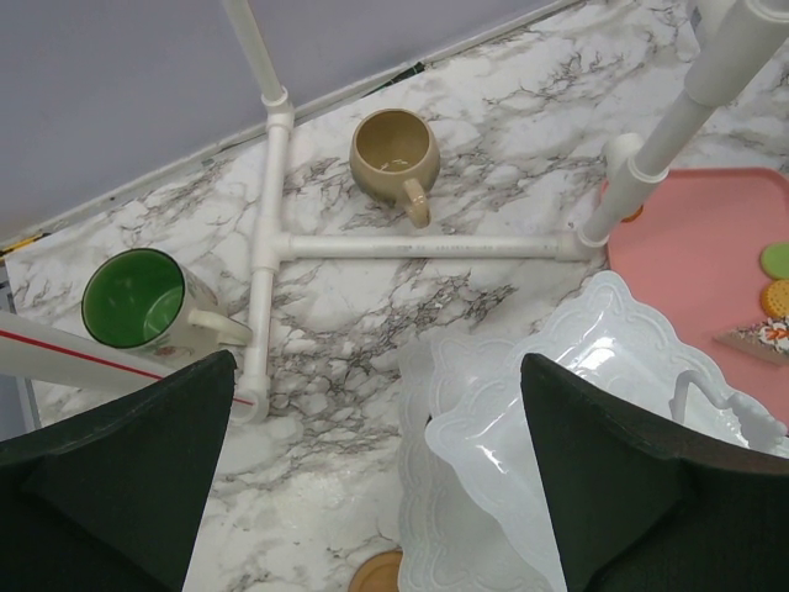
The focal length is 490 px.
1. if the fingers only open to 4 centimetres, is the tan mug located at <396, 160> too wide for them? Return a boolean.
true
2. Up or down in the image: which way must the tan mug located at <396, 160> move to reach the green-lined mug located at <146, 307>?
down
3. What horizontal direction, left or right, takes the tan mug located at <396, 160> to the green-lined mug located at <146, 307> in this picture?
left
